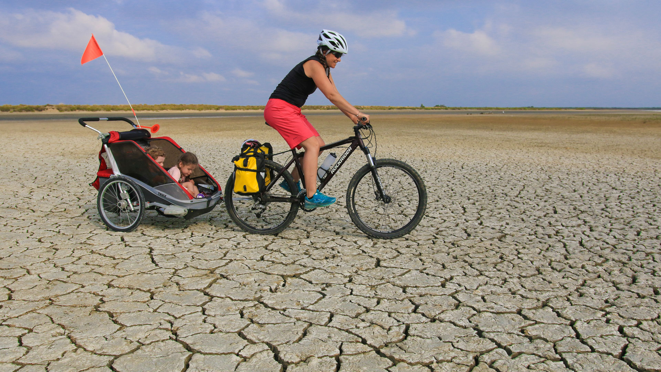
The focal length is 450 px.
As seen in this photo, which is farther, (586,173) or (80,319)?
(586,173)

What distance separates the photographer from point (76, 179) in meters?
7.90

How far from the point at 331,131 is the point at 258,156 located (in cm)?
1693

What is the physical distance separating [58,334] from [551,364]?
2.82 m

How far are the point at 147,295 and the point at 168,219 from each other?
2.27m

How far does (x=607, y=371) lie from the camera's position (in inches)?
94.8

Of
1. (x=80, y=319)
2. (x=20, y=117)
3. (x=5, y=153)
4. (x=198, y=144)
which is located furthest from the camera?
(x=20, y=117)

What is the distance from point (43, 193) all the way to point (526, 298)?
669cm

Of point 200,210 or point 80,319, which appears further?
point 200,210

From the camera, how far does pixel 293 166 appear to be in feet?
15.2

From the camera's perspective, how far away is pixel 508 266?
3934mm

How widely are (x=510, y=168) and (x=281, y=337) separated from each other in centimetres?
811

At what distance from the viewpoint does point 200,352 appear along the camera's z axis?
8.27ft

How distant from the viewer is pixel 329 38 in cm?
402

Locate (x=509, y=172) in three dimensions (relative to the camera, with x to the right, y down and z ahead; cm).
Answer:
(357, -26, 901)

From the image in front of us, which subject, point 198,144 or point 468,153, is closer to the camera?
point 468,153

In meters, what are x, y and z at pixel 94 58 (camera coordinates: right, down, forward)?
(-2.77, -1.50, 5.32)

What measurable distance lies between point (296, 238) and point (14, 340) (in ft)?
8.35

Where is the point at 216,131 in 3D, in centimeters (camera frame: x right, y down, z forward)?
(-515, -244, 2036)

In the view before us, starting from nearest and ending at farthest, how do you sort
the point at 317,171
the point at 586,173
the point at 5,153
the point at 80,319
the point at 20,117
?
the point at 80,319
the point at 317,171
the point at 586,173
the point at 5,153
the point at 20,117

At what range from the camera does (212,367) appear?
7.84 feet

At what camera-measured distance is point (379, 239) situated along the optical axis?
183 inches

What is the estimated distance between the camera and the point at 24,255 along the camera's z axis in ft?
13.2
